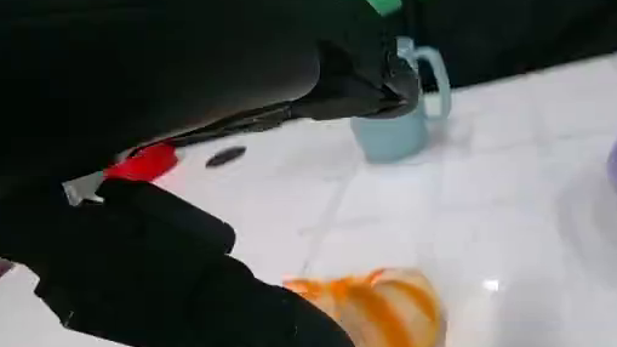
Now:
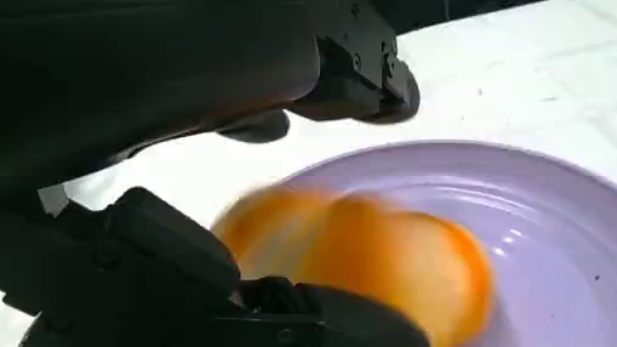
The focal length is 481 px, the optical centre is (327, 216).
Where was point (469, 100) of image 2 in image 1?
out of view
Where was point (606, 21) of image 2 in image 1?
out of view
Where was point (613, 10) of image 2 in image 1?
out of view
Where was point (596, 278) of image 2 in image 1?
out of view
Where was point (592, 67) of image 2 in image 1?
out of view
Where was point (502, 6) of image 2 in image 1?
out of view
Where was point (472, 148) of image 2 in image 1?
out of view
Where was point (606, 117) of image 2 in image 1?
out of view
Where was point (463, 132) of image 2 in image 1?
out of view
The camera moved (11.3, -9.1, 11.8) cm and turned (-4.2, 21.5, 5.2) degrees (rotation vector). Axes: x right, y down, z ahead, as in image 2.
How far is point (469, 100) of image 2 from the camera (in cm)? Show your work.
In image 1: out of view, so can't triangulate
Estimated depth ≈ 34.6 cm
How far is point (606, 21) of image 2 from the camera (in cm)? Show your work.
In image 1: out of view, so can't triangulate
Estimated depth ≈ 40.1 cm
